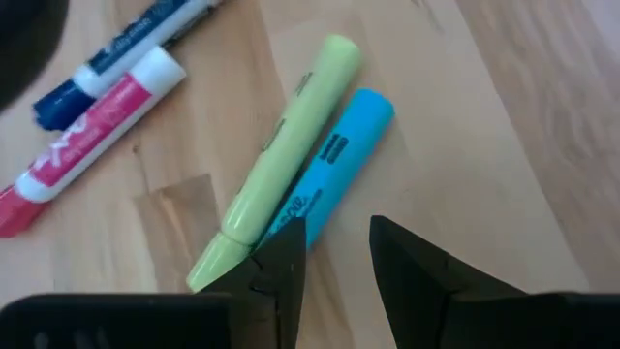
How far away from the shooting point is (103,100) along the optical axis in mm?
142

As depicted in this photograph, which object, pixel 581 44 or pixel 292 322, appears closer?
pixel 292 322

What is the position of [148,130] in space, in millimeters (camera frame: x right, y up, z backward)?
(-81, 23, -155)

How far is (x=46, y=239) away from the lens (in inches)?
6.03

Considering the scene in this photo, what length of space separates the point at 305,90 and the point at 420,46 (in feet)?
0.192

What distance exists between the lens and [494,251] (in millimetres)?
120

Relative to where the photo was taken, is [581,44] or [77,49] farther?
[77,49]

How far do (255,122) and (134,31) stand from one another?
7.2 cm

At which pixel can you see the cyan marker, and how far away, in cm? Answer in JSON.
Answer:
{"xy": [329, 174], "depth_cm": 11.9}

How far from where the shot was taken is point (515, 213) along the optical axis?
122 millimetres

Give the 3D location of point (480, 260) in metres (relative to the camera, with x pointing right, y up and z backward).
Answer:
(0.065, -0.032, -0.121)

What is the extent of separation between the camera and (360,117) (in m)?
0.122

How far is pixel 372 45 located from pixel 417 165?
0.060 m

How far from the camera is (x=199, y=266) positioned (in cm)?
12.3

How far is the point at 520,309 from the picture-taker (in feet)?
0.134

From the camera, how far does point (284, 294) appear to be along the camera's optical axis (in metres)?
0.066

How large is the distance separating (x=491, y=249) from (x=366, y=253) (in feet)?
0.157

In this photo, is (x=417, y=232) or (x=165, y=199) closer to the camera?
(x=417, y=232)
